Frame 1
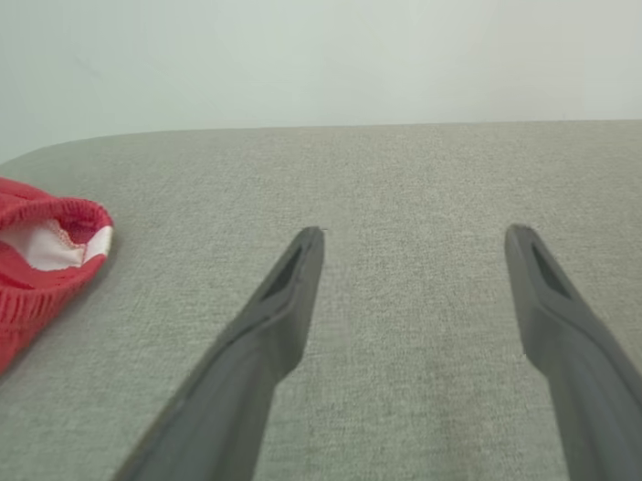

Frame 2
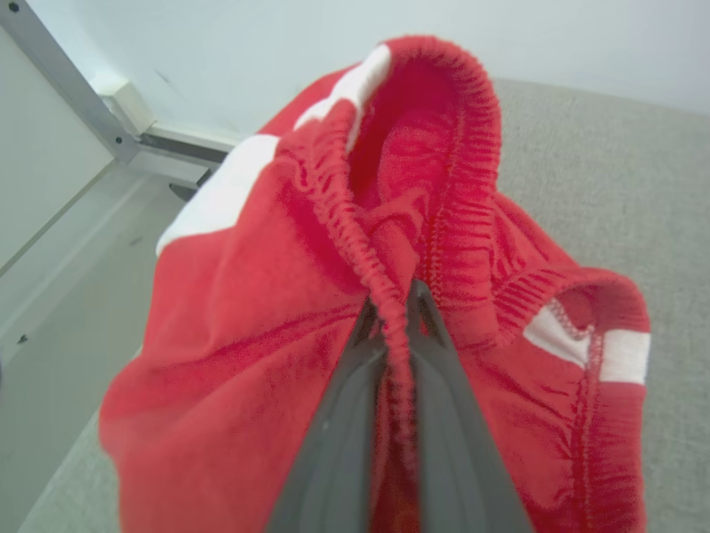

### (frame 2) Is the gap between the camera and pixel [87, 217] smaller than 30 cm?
No.

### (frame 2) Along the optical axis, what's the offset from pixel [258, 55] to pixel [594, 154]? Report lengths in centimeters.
That's about -27.5 cm.

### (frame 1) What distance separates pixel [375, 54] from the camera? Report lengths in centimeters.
I'd estimate 51.2 cm.

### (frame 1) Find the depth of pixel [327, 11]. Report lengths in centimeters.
Its depth is about 49.2 cm.

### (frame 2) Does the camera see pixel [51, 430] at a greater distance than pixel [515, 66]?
Yes.

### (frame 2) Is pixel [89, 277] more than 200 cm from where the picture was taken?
No.

